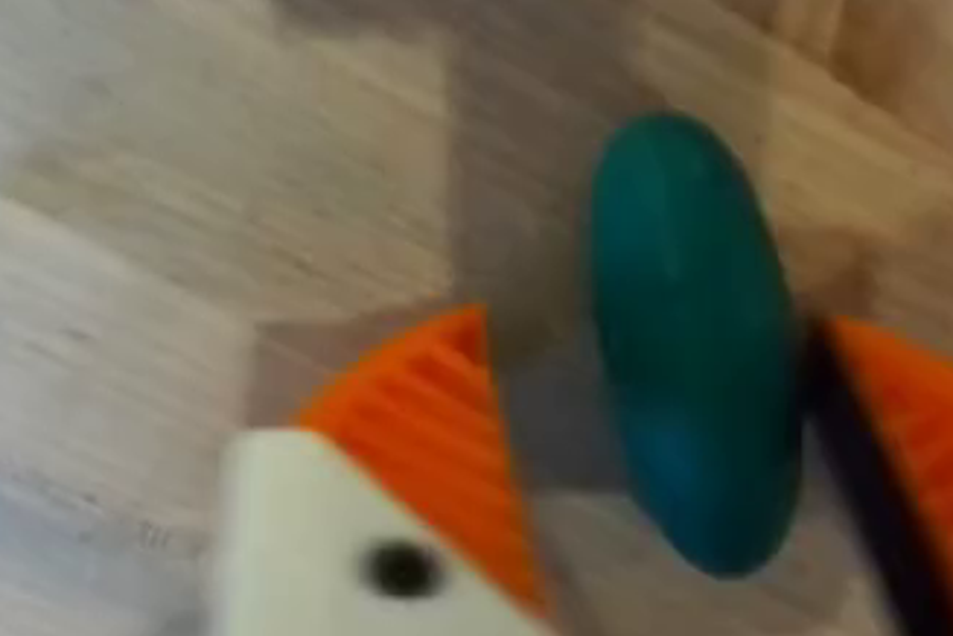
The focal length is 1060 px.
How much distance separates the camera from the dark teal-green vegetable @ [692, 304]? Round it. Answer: The depth is 0.18 m.
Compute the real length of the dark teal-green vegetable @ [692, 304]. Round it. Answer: I make the dark teal-green vegetable @ [692, 304] about 0.09 m.
